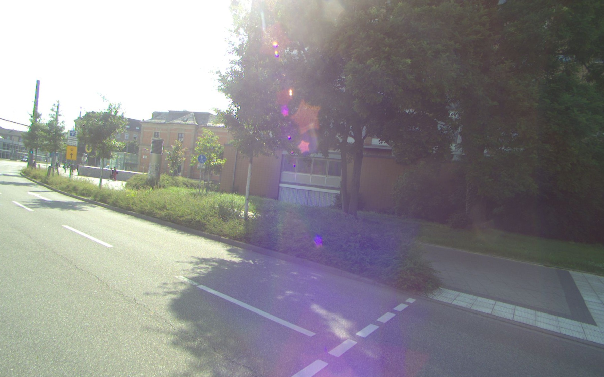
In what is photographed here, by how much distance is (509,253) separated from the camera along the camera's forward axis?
11.2 meters

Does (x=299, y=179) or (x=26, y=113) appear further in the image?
(x=26, y=113)

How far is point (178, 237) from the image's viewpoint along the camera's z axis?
30.0ft

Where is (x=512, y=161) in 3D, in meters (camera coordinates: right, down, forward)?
(7.41, -0.90, 11.77)

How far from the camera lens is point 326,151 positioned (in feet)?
64.2

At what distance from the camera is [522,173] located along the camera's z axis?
1164cm

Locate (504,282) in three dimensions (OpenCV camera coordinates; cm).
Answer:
(465, 210, 760)

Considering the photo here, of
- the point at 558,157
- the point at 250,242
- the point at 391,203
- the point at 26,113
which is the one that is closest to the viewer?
the point at 250,242

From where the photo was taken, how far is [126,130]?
1756 cm

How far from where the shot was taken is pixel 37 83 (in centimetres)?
3952

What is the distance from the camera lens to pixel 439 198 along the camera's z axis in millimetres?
23388

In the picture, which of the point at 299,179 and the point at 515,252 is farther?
the point at 299,179

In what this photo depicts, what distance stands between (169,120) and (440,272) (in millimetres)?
65199

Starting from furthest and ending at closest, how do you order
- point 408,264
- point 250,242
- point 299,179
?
point 299,179 > point 250,242 > point 408,264

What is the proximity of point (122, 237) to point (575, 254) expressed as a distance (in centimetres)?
1521

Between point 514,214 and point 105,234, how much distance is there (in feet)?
67.7

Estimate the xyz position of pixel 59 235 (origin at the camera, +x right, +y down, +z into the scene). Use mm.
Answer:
(-5409, 1018, 7268)

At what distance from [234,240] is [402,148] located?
674cm

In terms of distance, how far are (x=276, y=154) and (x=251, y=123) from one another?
120cm

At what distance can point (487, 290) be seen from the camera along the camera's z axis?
6.84 metres

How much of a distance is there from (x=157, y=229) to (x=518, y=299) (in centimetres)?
938

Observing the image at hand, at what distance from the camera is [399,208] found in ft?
81.3

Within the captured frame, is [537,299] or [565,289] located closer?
[537,299]
